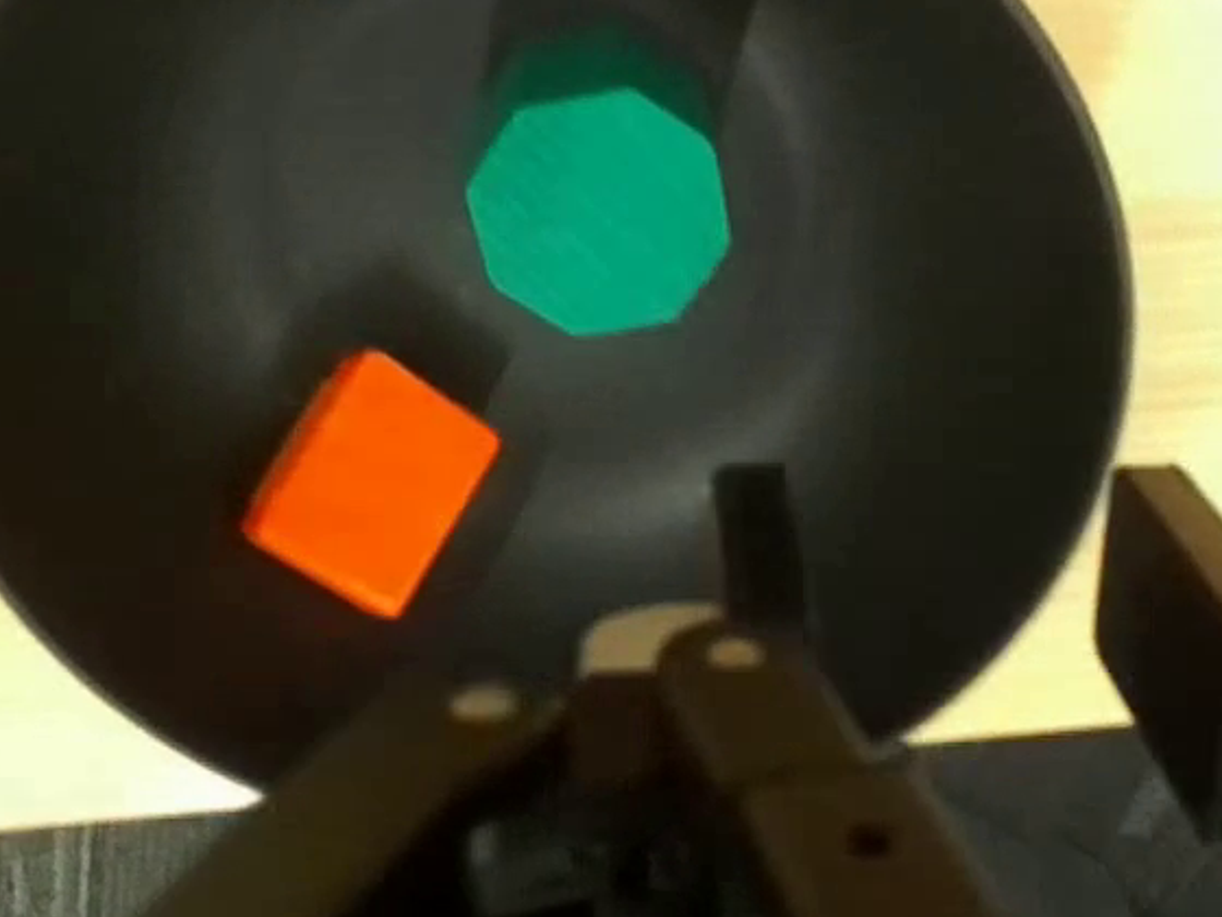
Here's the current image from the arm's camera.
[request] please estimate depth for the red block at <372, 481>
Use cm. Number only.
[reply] 27.3
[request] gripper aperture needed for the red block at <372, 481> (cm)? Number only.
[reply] 3.2
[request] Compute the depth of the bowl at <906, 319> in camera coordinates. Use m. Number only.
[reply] 0.268
